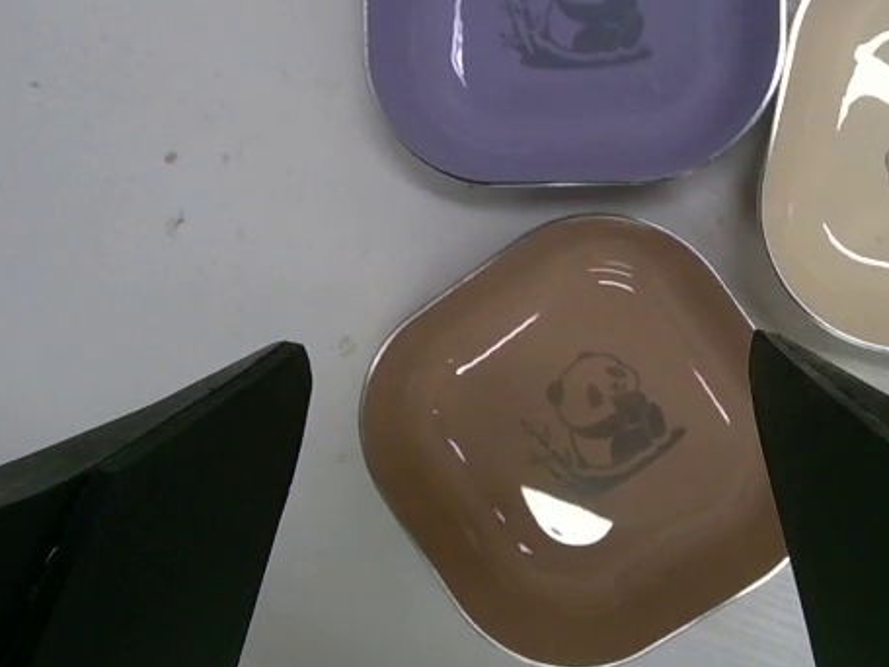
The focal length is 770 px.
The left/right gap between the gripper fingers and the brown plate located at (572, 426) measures 12 mm to the right.
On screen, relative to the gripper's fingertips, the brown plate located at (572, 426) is lower.
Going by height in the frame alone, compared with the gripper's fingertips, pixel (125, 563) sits lower.
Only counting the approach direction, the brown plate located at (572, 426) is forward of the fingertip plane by 59 mm.
